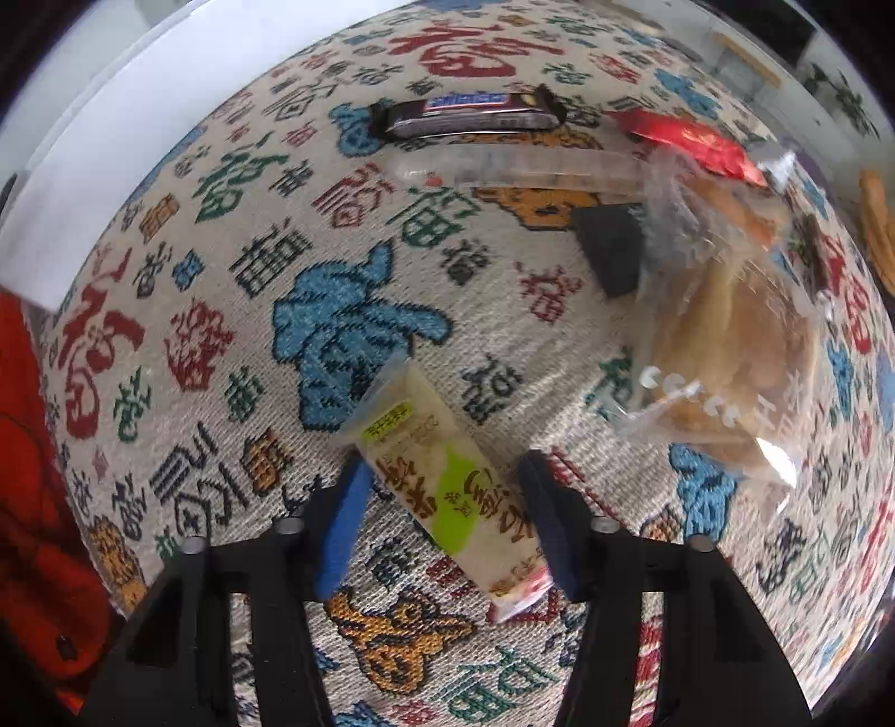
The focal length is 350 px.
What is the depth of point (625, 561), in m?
0.061
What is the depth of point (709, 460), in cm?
12.2
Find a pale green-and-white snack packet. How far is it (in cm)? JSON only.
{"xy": [447, 492], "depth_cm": 11.4}
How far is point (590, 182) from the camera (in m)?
0.151
